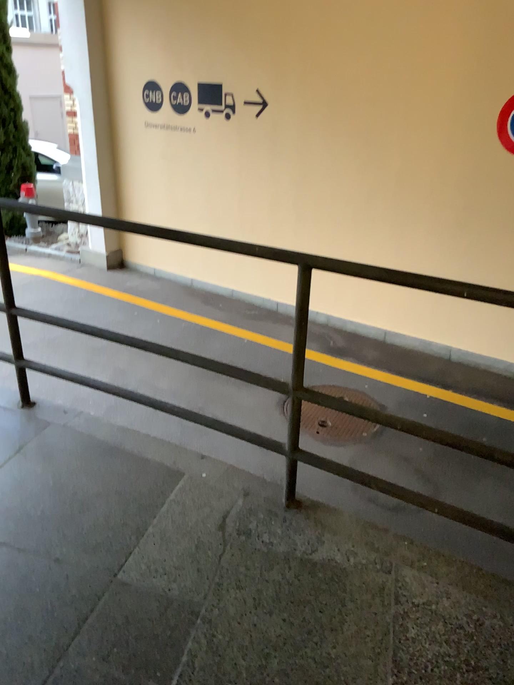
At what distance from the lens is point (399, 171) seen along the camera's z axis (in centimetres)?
495

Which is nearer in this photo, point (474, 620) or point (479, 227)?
point (474, 620)

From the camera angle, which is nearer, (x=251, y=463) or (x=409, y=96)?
(x=251, y=463)

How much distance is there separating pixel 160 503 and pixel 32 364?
2.72 ft

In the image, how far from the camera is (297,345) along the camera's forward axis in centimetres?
175

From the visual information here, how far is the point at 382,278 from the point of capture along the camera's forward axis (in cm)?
156

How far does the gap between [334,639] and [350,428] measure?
265 cm

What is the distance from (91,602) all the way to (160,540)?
0.29m

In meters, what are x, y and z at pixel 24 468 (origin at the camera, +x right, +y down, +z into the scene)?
(-0.90, 0.52, 2.20)

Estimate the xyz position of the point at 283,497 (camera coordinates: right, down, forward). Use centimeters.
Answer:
(10, 60, 209)

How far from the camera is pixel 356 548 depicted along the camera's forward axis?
1.86 metres

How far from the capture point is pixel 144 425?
12.4 feet

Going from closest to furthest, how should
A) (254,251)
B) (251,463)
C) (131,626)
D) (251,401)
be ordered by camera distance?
(131,626) < (254,251) < (251,463) < (251,401)

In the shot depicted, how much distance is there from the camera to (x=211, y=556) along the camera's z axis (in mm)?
1816

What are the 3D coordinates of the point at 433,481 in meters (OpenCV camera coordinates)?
(1.10, 0.91, 3.50)

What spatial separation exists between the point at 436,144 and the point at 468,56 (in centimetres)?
67

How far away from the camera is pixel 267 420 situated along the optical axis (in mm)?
4215

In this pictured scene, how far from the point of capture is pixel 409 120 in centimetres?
476

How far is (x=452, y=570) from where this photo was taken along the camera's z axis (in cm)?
182

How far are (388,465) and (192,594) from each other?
7.45 feet

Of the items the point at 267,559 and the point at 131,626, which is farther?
the point at 267,559

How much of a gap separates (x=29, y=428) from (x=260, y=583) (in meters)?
1.28

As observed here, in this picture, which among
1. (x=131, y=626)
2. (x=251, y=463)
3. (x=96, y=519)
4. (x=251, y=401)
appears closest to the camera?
(x=131, y=626)
